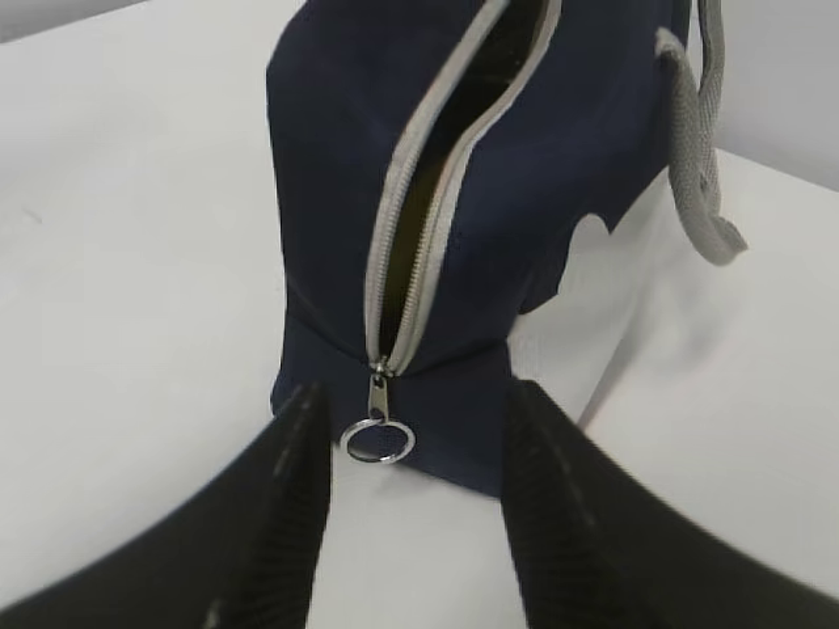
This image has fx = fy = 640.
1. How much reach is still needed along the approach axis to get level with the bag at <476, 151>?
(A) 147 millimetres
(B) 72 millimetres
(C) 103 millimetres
C
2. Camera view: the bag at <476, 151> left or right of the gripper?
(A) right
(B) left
A
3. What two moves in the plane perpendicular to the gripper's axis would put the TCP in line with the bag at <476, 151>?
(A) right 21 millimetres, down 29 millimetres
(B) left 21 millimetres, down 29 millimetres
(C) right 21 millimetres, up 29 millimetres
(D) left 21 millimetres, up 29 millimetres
C
